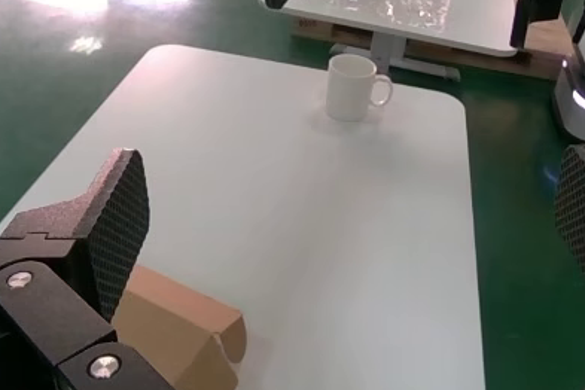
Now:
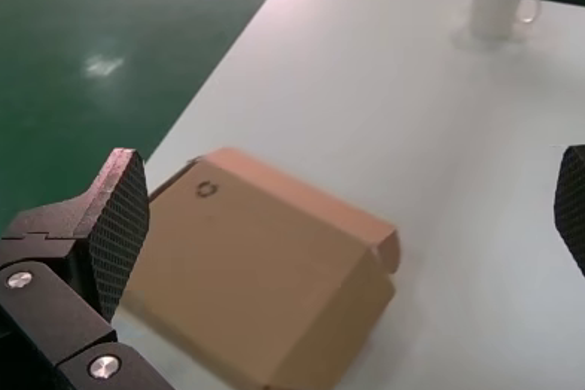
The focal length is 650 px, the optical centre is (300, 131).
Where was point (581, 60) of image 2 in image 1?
[430, 141]
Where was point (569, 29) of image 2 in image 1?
[418, 111]
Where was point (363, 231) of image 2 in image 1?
[207, 318]
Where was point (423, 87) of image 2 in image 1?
[285, 166]
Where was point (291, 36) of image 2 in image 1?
[156, 115]
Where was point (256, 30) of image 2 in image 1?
[121, 108]
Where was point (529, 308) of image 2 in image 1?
[379, 387]
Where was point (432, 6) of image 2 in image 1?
[297, 88]
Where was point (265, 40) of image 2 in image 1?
[130, 119]
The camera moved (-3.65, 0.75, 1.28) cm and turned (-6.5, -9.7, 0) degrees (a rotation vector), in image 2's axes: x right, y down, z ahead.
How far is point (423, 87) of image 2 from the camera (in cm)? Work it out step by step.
Same point in image 1: (285, 166)
Lens distortion: small
With the camera's turn undone = (285, 166) rotated by (6.5, 9.7, 0) degrees = (396, 92)
Parallax in x = 396 - 423 = -27 px
Pixels from centre = 396 - 300 = 96 px
Depth = (focal length · move right - pixels from centre · move ahead) / parallax = (650 · (-3.65) - 96 · 1.28) / (-27) = (-2372.5 - 122.88) / (-27) = -2495.38 / (-27) = 92.4 cm
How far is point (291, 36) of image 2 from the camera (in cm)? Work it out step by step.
Same point in image 1: (156, 115)
Lens distortion: small
With the camera's turn undone = (156, 115) rotated by (6.5, 9.7, 0) degrees = (268, 42)
Parallax in x = 268 - 291 = -23 px
Pixels from centre = 268 - 300 = -32 px
Depth = (focal length · move right - pixels from centre · move ahead) / parallax = (650 · (-3.65) - (-32) · 1.28) / (-23) = (-2372.5 - (-40.96)) / (-23) = -2331.54 / (-23) = 101.4 cm
